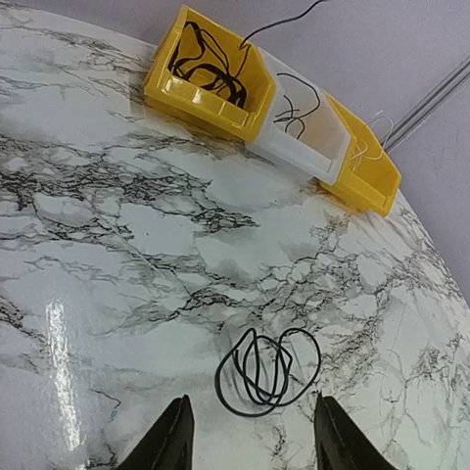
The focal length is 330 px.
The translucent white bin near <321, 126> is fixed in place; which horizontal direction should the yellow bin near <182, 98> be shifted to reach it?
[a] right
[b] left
a
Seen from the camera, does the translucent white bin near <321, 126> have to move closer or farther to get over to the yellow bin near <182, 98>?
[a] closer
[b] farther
a
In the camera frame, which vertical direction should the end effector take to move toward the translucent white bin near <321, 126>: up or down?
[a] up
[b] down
a
